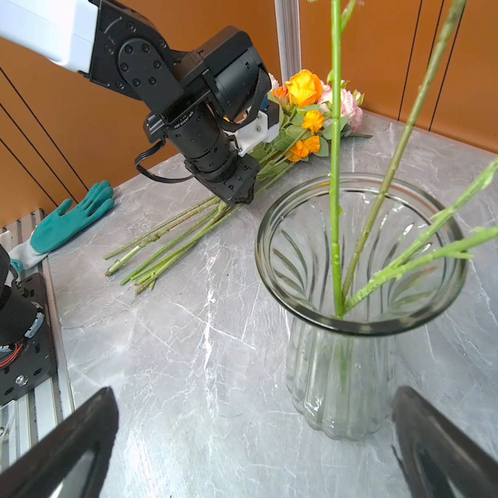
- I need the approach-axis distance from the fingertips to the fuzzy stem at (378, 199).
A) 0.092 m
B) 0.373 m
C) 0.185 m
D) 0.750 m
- A) 0.092 m
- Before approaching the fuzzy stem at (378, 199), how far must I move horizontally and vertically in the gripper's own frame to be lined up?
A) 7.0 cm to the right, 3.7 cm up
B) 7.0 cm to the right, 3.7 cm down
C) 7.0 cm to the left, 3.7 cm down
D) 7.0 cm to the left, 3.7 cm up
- A) 7.0 cm to the right, 3.7 cm up
